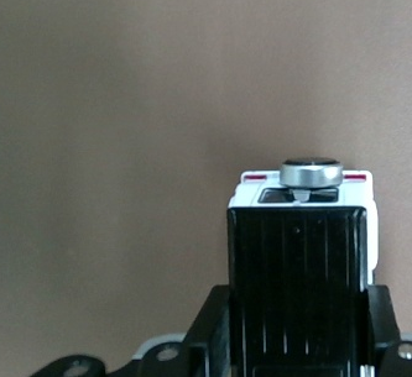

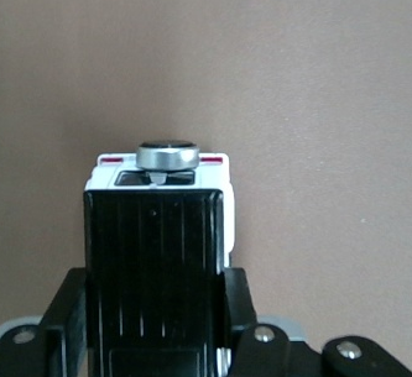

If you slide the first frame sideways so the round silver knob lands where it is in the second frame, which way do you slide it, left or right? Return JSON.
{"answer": "left"}
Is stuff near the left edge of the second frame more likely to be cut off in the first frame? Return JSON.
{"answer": "no"}
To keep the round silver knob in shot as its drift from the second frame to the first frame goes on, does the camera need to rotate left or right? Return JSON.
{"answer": "right"}
